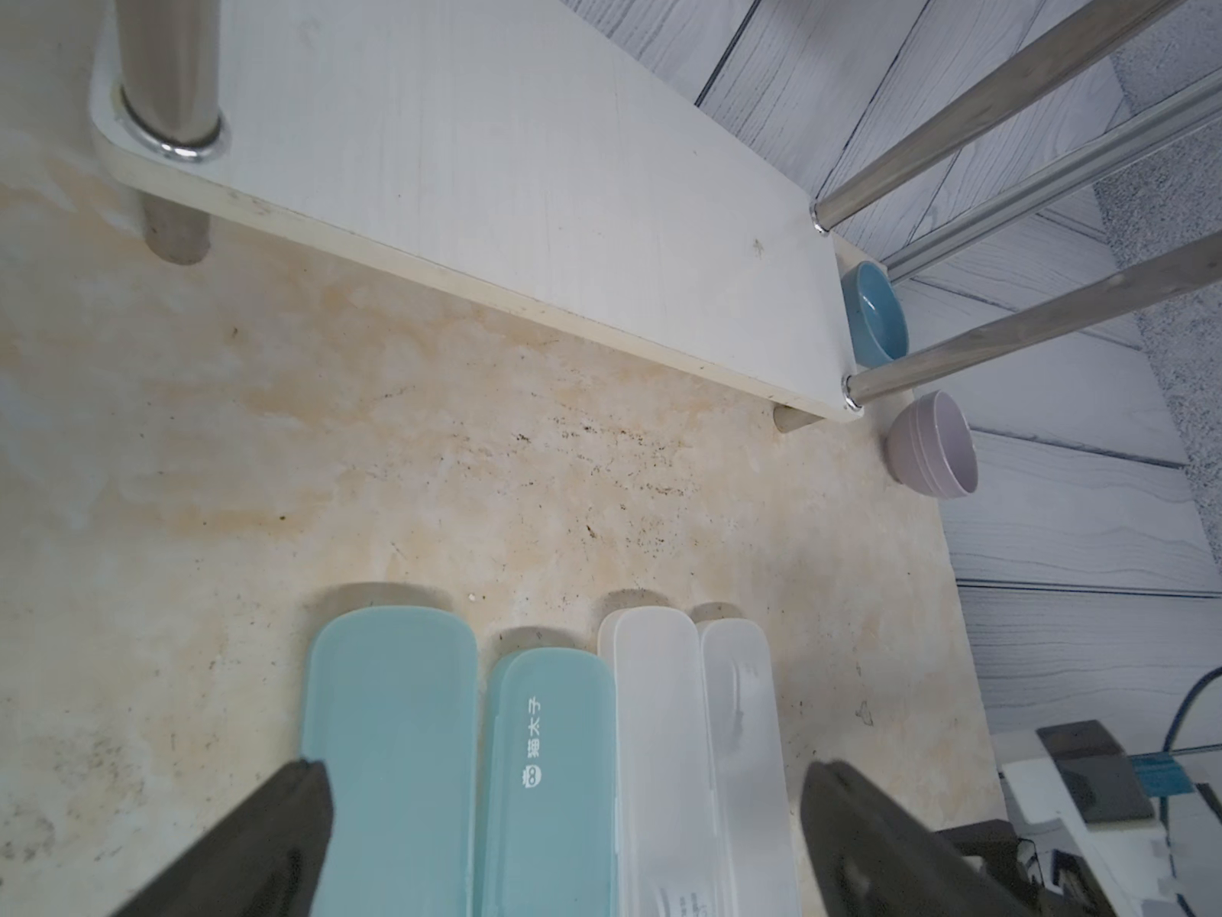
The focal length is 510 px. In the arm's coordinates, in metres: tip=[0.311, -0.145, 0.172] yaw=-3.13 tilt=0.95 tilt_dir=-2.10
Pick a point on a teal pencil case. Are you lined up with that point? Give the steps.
Teal pencil case: at (545, 829)
Spot straight below the gripper: (343, 715)
Error right in the image ≈ 0.097 m
Error up in the image ≈ -0.051 m
Image right, in the arm's axes = (cos(yaw), sin(yaw)) = (cos(-3.13), sin(-3.13)) = (-1.000, -0.012)
Image up, in the arm's axes = (-sin(yaw), cos(yaw)) = (0.012, -1.000)
Move = error right × image right + error up × image up = 0.097 × (-1.000, -0.012) + (-0.051) × (0.012, -1.000) = (-0.098, 0.050) m
New position = tip + move = (0.311, -0.145) + (-0.098, 0.050) = (0.213, -0.095) m
Distance to move = √((-0.098)² + 0.050²) = 0.110 m
Lined up (within 0.02 m)? 0.110 ≥ 0.02, so no
